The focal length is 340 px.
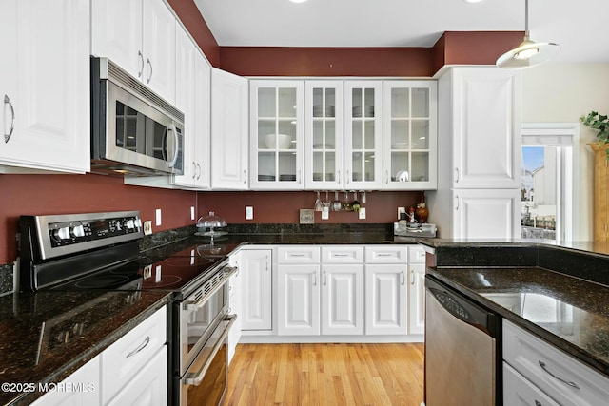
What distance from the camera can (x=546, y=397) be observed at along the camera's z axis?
37.1 inches

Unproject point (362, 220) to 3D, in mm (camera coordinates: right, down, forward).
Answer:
(591, 176, 3490)

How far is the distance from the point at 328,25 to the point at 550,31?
1969 millimetres

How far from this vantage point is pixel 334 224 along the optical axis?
3475 mm

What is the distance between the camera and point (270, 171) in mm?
3240

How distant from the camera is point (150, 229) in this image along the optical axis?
2338mm

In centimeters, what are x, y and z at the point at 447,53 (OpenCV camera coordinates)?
(125, -131, 297)

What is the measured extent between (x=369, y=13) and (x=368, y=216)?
1829 millimetres

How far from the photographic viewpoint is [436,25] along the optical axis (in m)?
2.90

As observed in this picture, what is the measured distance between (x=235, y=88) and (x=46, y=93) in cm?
219

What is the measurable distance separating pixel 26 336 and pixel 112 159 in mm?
680

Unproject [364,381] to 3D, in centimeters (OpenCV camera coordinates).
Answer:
(41, 122, 231)

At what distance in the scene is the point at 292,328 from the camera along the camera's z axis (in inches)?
114

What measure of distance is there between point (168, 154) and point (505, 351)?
178 centimetres

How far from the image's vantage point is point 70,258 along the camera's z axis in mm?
1438

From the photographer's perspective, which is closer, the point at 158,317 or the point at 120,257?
the point at 158,317

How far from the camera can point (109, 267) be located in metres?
1.69

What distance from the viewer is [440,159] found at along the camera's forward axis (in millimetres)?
3123

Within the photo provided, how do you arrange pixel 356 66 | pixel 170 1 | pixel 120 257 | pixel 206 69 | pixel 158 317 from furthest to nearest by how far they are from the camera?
pixel 356 66, pixel 206 69, pixel 170 1, pixel 120 257, pixel 158 317

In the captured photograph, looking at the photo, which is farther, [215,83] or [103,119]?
[215,83]

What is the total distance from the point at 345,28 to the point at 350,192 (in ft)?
4.97

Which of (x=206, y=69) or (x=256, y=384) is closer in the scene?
(x=256, y=384)

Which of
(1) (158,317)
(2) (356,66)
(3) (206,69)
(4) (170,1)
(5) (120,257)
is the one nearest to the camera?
(1) (158,317)
